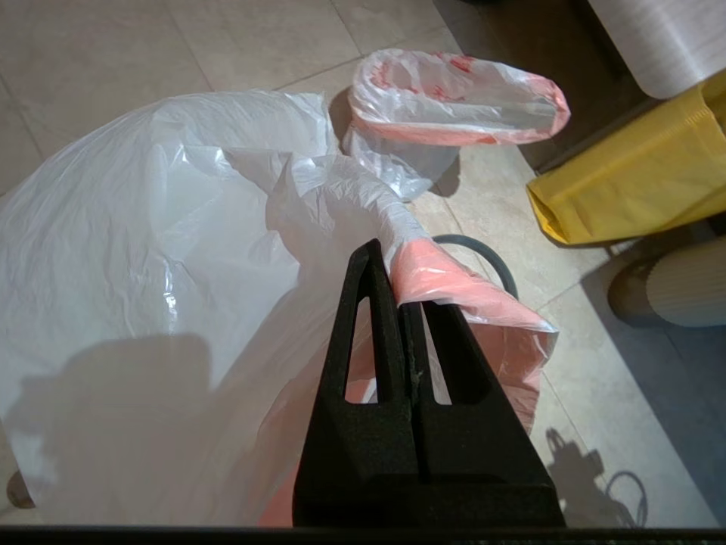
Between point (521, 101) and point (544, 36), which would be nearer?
point (521, 101)

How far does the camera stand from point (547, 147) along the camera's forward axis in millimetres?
1058

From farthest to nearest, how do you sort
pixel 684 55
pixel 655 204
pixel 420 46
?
pixel 420 46
pixel 655 204
pixel 684 55

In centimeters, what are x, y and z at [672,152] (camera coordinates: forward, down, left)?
(73.7, -17.4, -44.6)

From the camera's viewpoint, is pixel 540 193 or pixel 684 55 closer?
pixel 684 55

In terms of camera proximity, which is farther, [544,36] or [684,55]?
[544,36]

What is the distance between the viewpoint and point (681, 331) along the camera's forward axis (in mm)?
1084

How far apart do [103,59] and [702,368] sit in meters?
1.318

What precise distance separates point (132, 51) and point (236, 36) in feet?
0.599

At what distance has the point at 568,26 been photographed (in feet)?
3.694

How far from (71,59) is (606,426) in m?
1.174

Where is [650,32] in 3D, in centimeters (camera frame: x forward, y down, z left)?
(67.0, -31.5, -37.6)

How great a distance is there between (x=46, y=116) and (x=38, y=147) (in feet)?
0.183

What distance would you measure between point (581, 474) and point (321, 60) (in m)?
0.922

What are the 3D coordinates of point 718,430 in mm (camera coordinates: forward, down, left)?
(1057, 329, -736)

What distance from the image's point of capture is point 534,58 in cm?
108.5

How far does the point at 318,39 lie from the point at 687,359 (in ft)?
3.284

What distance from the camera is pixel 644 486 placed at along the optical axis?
0.977m

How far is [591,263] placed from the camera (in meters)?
1.044

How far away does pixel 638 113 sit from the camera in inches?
30.87

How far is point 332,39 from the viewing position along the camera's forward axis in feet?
3.135

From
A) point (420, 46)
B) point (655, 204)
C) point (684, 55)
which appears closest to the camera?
point (684, 55)

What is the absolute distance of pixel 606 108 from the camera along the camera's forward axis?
3.662ft
